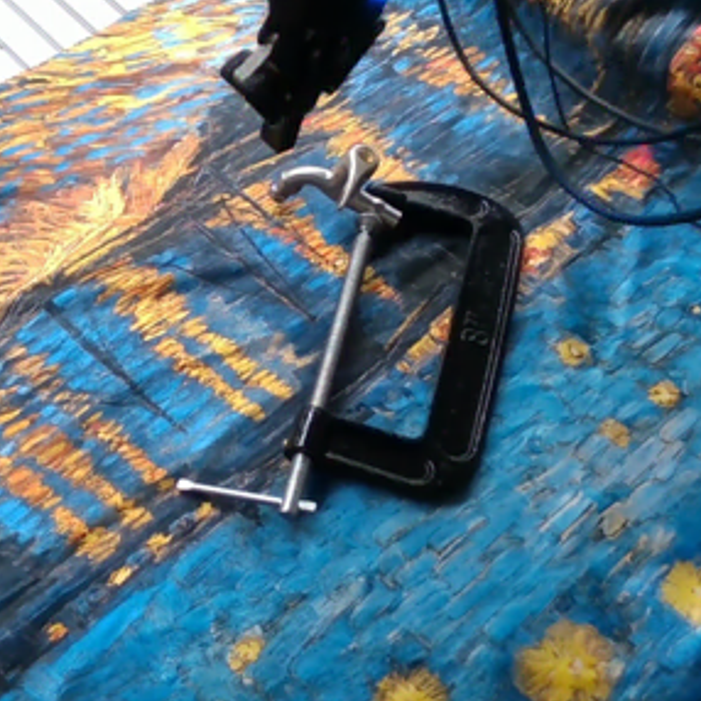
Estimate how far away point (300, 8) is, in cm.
65.2
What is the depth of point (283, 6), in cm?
65.8
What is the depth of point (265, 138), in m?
0.763
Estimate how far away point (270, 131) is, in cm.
75.5
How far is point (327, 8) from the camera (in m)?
0.647
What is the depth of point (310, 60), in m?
0.689
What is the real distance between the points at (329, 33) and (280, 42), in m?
0.043
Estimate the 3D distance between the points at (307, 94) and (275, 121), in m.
0.028
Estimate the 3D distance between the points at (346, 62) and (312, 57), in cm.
5.8
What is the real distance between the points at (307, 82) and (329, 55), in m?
0.022
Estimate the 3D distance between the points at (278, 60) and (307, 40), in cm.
2.1
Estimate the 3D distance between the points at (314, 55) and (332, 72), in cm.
3.9
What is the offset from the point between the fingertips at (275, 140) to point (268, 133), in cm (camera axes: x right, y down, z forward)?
-0.5, -0.2, -2.0
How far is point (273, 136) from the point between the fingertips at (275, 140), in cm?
2.2
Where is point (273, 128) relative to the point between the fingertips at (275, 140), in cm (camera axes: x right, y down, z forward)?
-0.2, -0.4, -2.6
